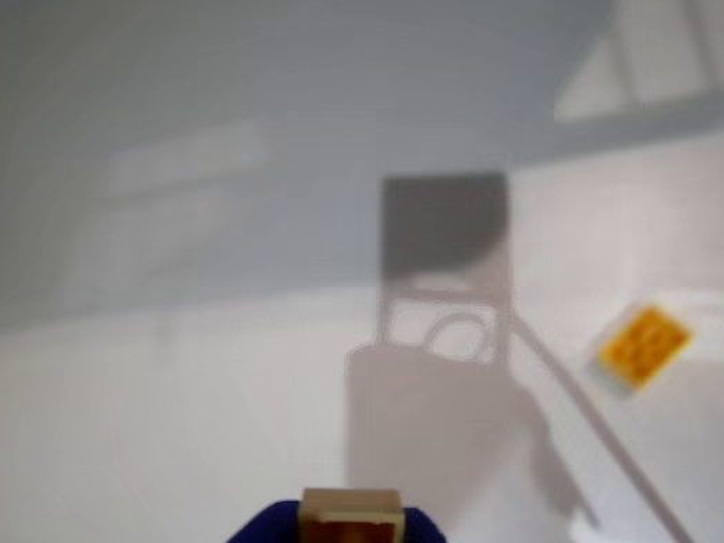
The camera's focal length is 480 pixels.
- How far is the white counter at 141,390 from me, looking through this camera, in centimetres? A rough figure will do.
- The white counter at 141,390 sits about 27 cm away.
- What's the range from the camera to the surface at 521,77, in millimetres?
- Estimated at 219 mm.
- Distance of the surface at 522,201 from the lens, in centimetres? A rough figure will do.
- I'd say 21 cm.
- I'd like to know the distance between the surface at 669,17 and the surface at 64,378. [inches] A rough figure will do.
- About 15 in apart.
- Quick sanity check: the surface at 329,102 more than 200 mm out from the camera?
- yes
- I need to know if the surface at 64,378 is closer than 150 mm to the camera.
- no
